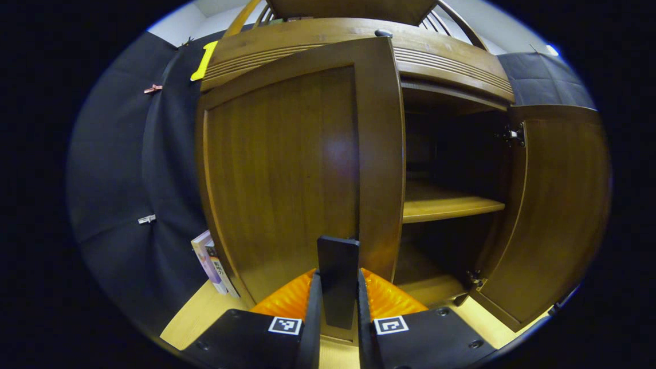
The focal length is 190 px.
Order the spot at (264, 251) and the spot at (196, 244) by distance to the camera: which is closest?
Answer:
the spot at (264, 251)
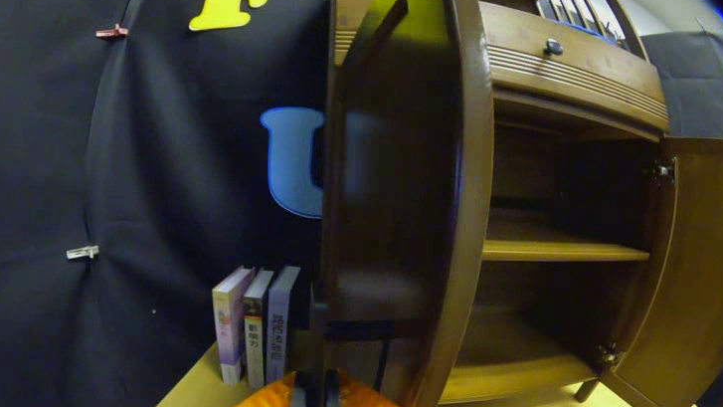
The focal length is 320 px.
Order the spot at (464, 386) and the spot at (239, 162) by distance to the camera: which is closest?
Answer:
the spot at (464, 386)
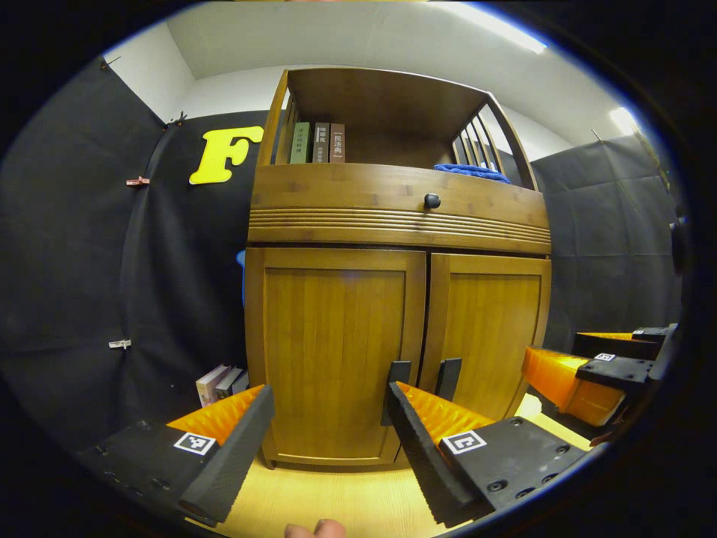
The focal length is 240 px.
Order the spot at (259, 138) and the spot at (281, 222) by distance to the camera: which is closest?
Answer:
the spot at (281, 222)
